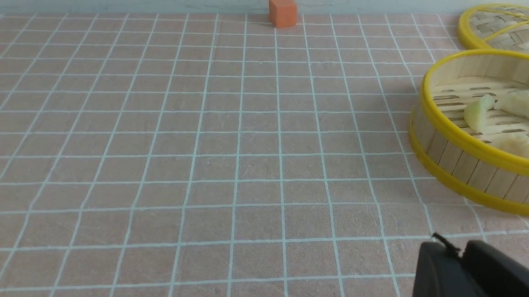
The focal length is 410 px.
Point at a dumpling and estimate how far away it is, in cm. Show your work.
Location: (522, 103)
Edge pixels: (520, 116), (528, 90)
Span in the image = √((528 − 520)² + (116 − 90)²) = 27 px
Physical span ≈ 3.1 cm
Distance from the camera = focal length × physical span / span in the image = 410 × 3.1 / 27 = 47.1 cm
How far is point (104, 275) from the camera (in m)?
0.35
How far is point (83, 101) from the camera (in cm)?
52.2
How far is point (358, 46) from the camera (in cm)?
64.9
